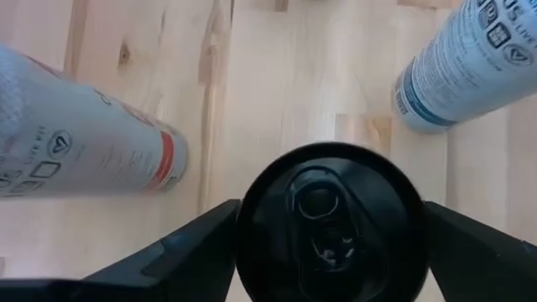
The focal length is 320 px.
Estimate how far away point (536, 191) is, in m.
0.242
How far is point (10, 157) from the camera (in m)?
0.096
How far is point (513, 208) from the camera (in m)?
0.241
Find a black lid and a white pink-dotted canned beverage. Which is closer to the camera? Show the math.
Black lid: pixel (332, 260), depth ≈ 8.6 cm
White pink-dotted canned beverage: pixel (75, 145), depth ≈ 12.0 cm
Compare the depths: 8.6 < 12.0
Closer to the camera: black lid
